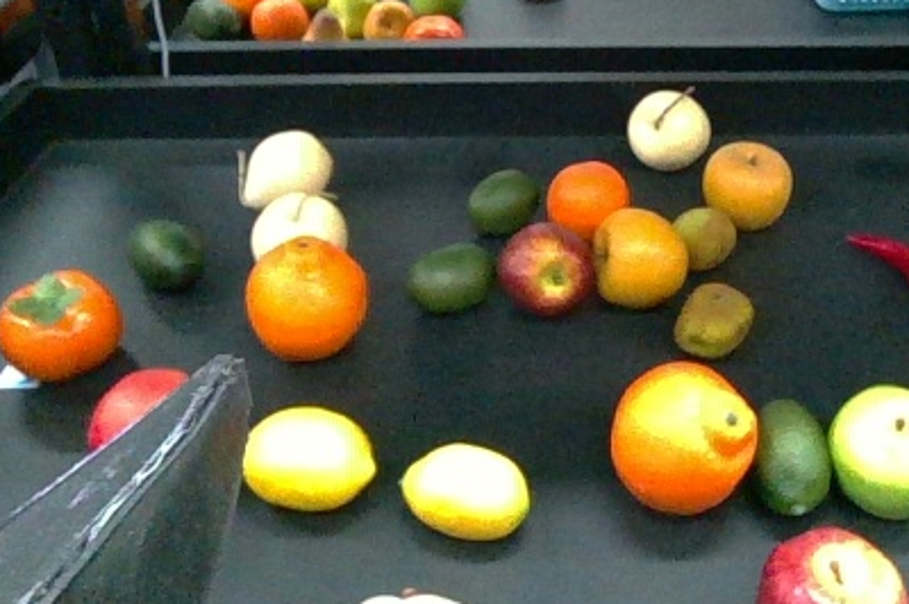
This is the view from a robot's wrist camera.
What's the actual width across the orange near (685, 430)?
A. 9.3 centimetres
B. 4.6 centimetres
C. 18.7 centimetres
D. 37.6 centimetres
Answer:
A.
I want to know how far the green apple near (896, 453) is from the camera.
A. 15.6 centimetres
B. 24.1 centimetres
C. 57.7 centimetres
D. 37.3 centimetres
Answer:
C.
